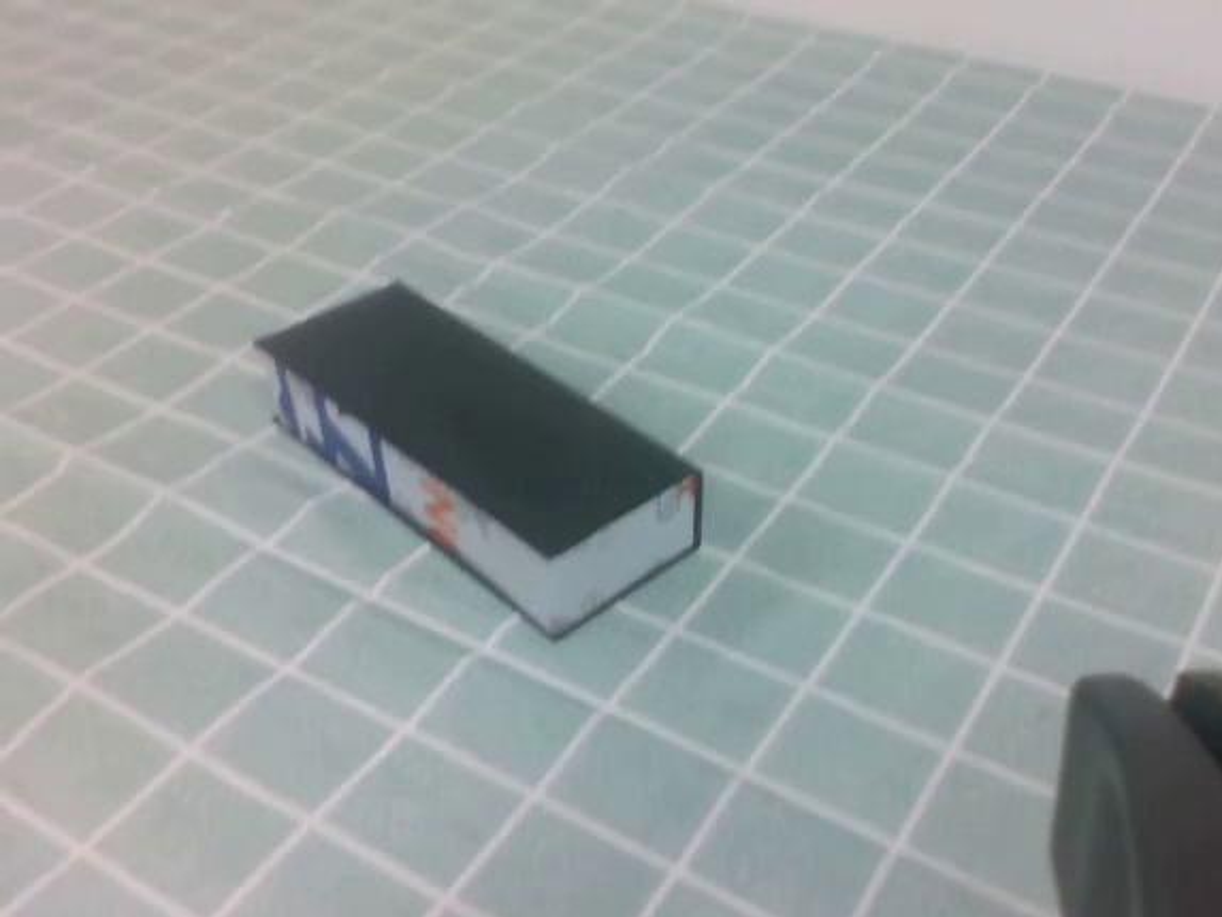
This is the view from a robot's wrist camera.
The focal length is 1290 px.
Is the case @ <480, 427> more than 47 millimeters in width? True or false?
true
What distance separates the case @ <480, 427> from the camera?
around 450 millimeters
